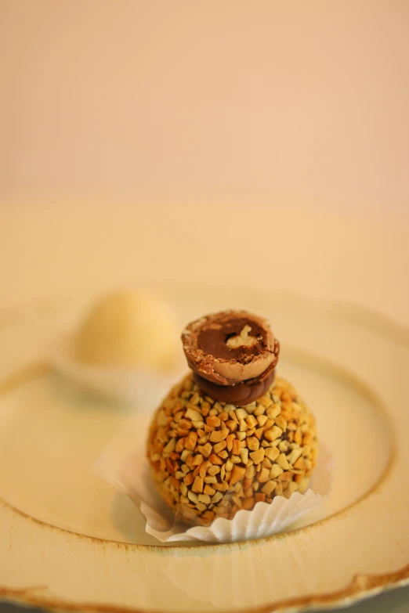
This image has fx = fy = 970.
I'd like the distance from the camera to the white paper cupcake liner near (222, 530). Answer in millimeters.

Estimated at 223 millimeters.

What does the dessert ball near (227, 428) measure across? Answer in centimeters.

3.8 centimeters, roughly.

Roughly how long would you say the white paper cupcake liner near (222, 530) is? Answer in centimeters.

My estimate is 5.5 centimeters.

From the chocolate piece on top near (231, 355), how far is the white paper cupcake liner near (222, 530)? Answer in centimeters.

Around 4.0 centimeters, point to point.

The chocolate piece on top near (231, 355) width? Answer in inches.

Looks like 0.9 inches.

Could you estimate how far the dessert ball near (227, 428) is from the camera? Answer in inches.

9.0 inches.

